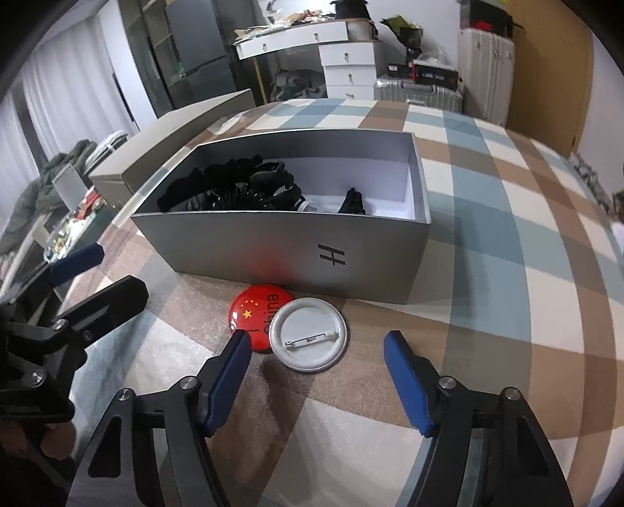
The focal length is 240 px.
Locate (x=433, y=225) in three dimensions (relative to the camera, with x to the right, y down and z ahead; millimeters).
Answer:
(90, -36, 172)

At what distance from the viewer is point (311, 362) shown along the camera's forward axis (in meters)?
0.121

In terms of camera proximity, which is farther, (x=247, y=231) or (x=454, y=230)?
(x=454, y=230)

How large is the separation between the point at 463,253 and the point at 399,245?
89mm

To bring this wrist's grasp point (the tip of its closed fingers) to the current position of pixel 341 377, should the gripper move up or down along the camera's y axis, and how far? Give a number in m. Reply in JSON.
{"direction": "down", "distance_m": 0.020}

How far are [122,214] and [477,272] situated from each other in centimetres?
42.3

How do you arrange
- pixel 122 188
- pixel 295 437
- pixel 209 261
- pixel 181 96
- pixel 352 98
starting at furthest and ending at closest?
pixel 181 96
pixel 352 98
pixel 122 188
pixel 209 261
pixel 295 437

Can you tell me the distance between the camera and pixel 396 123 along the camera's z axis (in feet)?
0.983

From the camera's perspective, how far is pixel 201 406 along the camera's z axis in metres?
0.063

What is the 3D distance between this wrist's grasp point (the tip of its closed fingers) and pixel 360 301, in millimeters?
33

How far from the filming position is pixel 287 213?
9.9 cm

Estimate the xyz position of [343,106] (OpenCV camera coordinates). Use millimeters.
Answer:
(45, -305, 370)

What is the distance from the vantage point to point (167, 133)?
335 mm

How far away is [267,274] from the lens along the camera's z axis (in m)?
0.144

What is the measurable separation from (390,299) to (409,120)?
322 mm

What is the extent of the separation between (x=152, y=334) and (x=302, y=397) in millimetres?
123

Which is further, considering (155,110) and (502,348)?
(155,110)

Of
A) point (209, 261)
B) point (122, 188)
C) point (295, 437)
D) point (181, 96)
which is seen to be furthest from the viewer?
point (181, 96)

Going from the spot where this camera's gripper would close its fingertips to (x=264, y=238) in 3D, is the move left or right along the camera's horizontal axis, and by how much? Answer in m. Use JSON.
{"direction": "left", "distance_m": 0.028}

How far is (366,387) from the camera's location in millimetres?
113

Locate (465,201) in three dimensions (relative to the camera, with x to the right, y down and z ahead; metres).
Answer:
(0.133, -0.063, 0.184)

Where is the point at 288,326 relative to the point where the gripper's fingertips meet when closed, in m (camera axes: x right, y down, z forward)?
(-0.018, -0.005, 0.003)

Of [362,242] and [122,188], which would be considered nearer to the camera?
[362,242]

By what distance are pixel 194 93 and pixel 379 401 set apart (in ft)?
7.728

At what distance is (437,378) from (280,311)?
0.300ft

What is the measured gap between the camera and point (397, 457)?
3.45 inches

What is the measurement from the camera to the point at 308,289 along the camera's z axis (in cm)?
14.7
